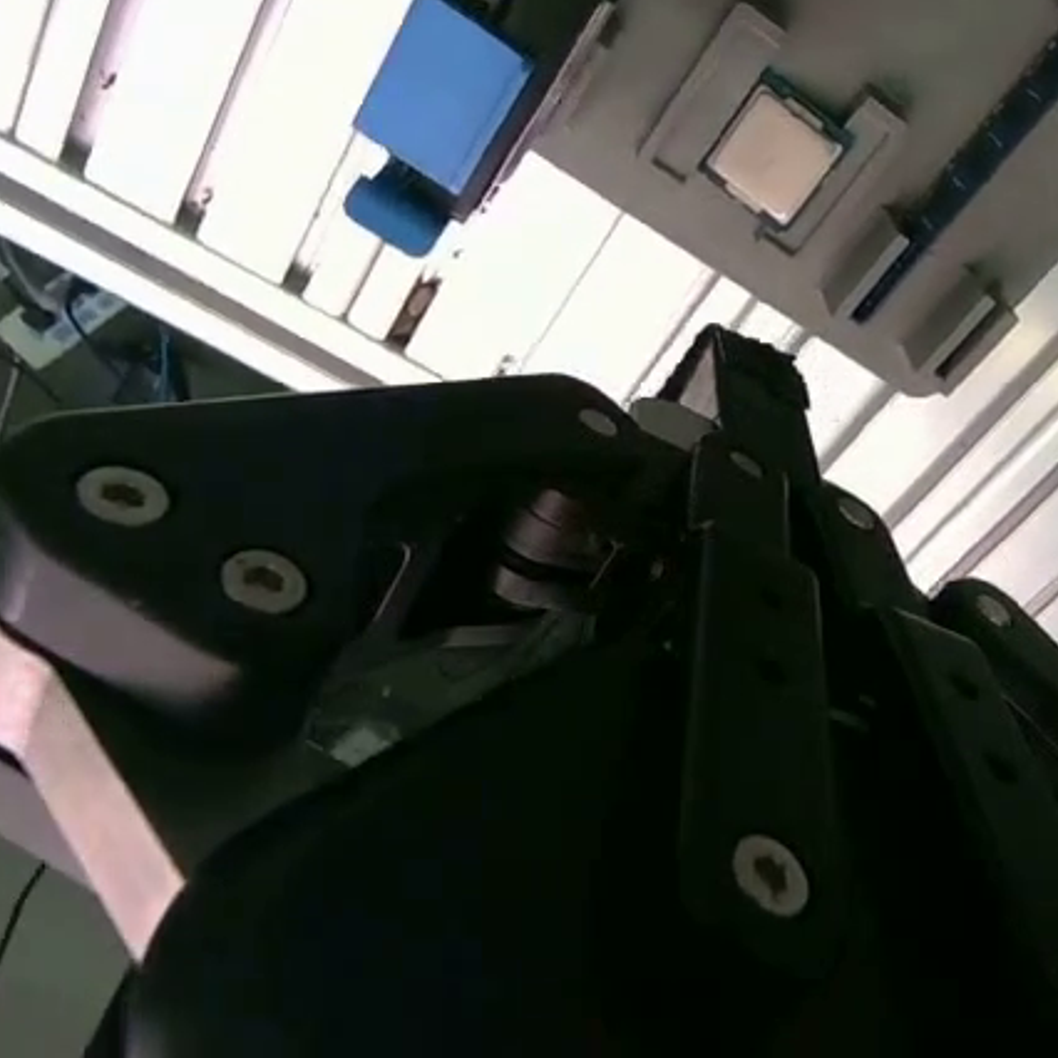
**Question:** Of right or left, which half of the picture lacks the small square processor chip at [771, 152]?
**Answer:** left

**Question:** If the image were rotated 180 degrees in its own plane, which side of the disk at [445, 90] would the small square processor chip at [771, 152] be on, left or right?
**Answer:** left

